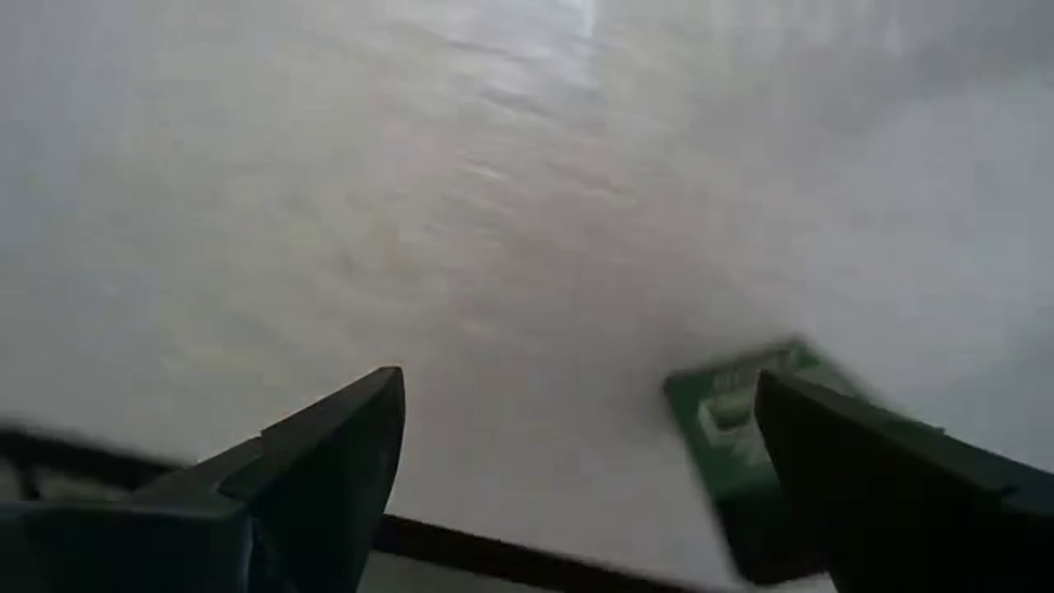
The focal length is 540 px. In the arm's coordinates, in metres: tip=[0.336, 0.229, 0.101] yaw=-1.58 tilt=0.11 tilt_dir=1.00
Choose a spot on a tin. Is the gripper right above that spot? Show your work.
Tin: at (735, 432)
Where the gripper would land: (582, 268)
Error right in the picture: about 0.055 m
Error up in the picture: about -0.050 m
Picture right, in the arm's axes = (cos(yaw), sin(yaw)) = (cos(-1.58), sin(-1.58)) = (-0.009, -1.000)
Picture up, in the arm's axes = (-sin(yaw), cos(yaw)) = (1.000, -0.009)
Move = error right * picture right + error up * picture up = 0.055 * (-0.009, -1.000) + (-0.050) * (1.000, -0.009) = (-0.050, -0.055) m
Goal = tip + move = (0.336, 0.229) + (-0.050, -0.055) = (0.286, 0.174) m
Length of the move = sqrt((-0.050)^2 + (-0.055)^2) = 0.074 m
Lined up (within 0.02 m)? 0.074 >= 0.02, so no
